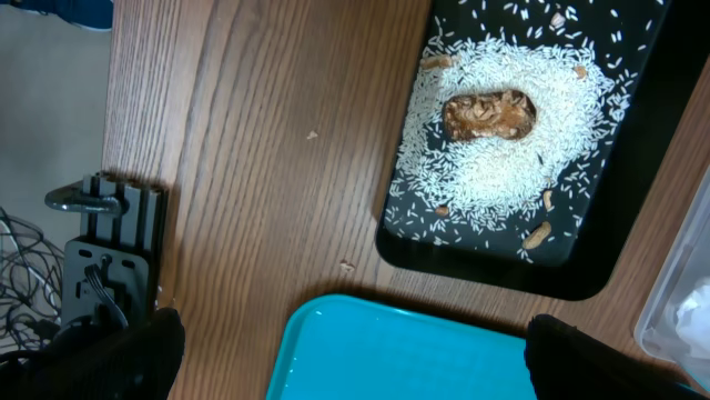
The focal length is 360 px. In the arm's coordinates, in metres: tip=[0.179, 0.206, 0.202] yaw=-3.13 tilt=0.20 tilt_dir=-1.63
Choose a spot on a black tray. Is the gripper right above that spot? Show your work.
Black tray: pixel (570, 276)
Where the gripper would land: (352, 176)
Error right in the picture ≈ 0.188 m
Error up in the picture ≈ -0.081 m
Picture right, in the arm's axes = (cos(yaw), sin(yaw)) = (cos(-3.13), sin(-3.13)) = (-1.000, -0.012)
Picture up, in the arm's axes = (-sin(yaw), cos(yaw)) = (0.012, -1.000)
Move = error right × picture right + error up × picture up = 0.188 × (-1.000, -0.012) + (-0.081) × (0.012, -1.000) = (-0.189, 0.079) m
Target = tip + move = (0.179, 0.206) + (-0.189, 0.079) = (-0.010, 0.285) m
Length of the move = √((-0.189)² + 0.079²) = 0.205 m
Lined up (within 0.02 m)? 0.205 ≥ 0.02, so no
